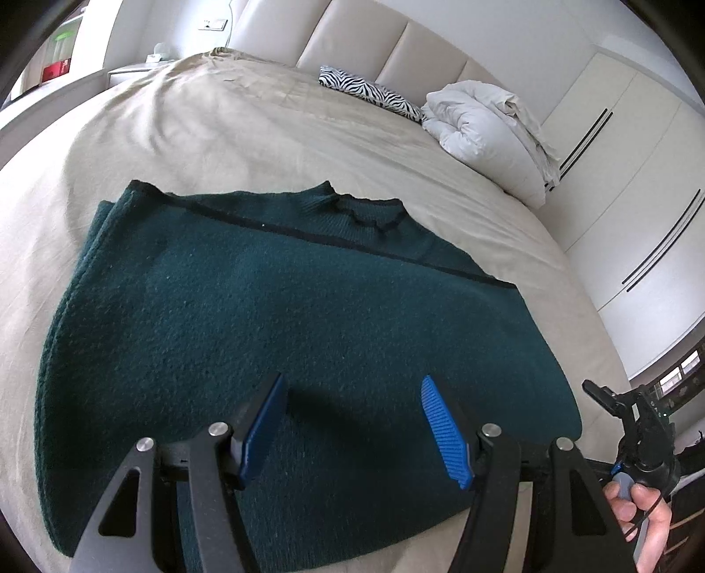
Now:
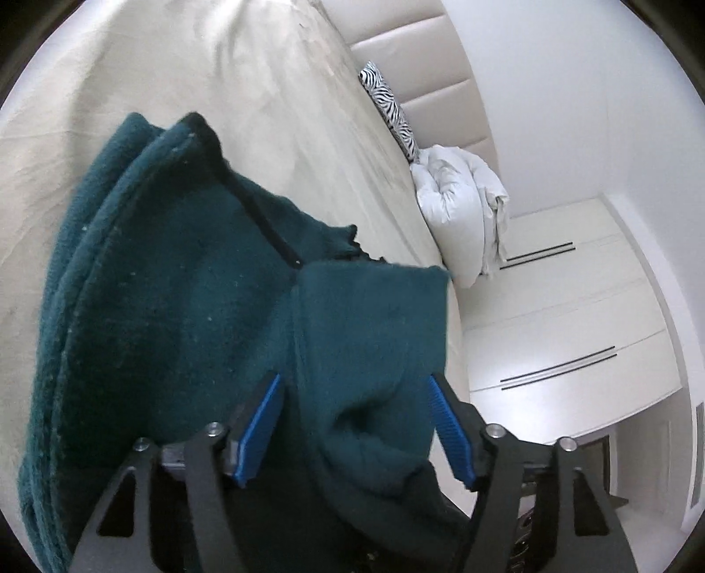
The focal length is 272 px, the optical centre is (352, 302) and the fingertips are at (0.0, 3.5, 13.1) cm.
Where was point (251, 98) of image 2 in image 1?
[193, 151]
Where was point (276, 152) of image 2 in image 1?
[226, 170]
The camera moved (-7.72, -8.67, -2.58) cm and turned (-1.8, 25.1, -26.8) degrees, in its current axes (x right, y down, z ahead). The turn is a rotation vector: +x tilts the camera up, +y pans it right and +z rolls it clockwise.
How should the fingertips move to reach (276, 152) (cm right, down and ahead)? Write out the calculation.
Same point in image 1: (226, 170)
Lens distortion: too large to triangulate
Estimated depth: about 20.1 cm
Right of the camera: about -6.6 cm
Down from the camera: about -12.9 cm
Offset = (right, down, depth) - fingertips = (-6.6, -12.9, 20.1) - (0.0, 3.5, 13.1) = (-6.6, -16.4, 7.0) cm
Between the fingers? no
